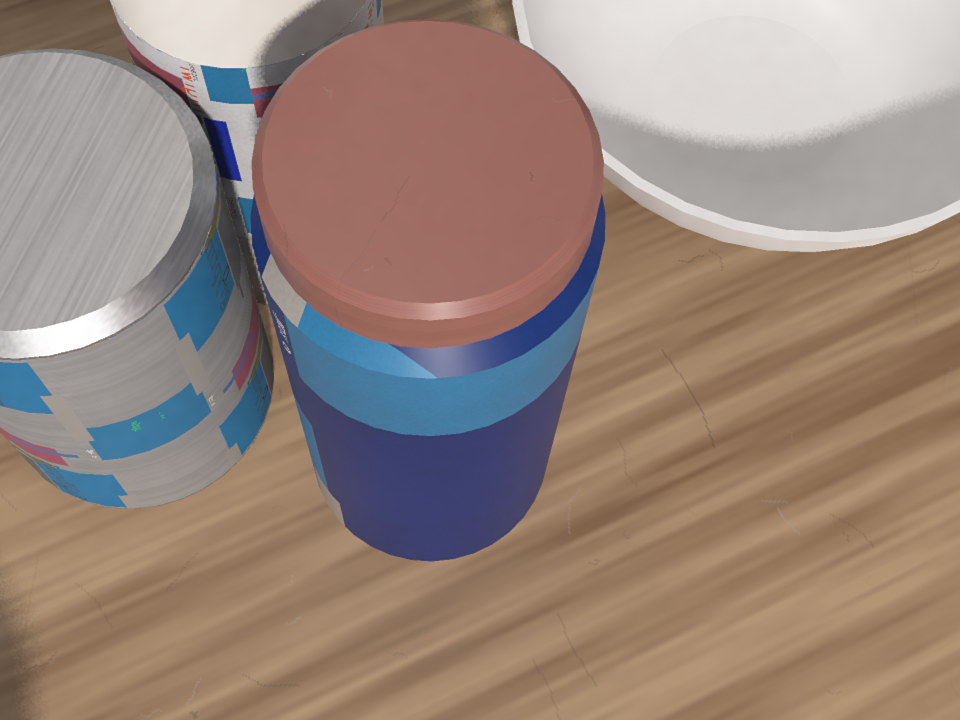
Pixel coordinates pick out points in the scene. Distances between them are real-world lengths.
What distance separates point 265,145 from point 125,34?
0.270ft

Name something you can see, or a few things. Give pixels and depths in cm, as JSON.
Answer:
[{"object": "can", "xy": [120, 287], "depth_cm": 24.3}]

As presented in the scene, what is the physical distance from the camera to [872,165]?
384 millimetres

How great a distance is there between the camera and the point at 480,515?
299 mm

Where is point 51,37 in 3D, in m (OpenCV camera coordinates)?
(-0.139, -0.104, 0.400)

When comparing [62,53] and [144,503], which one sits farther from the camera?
[144,503]

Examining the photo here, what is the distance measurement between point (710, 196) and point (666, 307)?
39mm

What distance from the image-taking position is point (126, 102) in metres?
0.261

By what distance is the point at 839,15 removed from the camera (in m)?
0.406

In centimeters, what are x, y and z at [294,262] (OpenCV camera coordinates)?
(-3.0, -1.6, 20.1)

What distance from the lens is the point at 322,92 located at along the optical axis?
0.212 m

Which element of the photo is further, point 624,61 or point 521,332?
point 624,61

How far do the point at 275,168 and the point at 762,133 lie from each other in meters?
0.225

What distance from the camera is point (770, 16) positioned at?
1.339ft

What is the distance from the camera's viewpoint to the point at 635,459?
34.9cm

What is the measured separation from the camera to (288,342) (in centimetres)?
23.2

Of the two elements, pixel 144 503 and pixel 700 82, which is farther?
pixel 700 82

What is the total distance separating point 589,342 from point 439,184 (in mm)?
164
